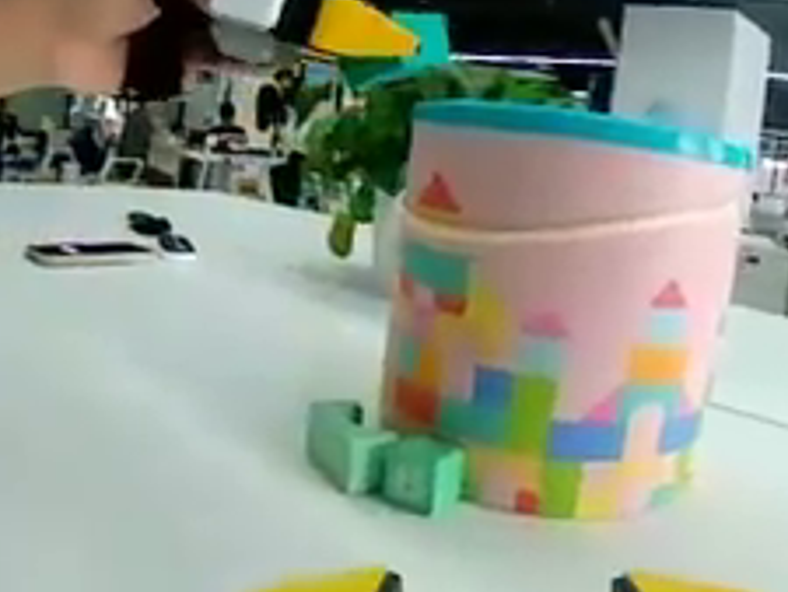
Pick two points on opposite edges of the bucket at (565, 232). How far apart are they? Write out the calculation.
True size ≈ 17.4 cm
Opposite edges: (393, 289), (716, 335)
Size in pixels = sqrt((716 - 393)^2 + (335 - 289)^2) = 326 px
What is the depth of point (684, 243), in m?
0.350
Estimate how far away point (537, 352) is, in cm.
35.0
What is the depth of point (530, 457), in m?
0.356
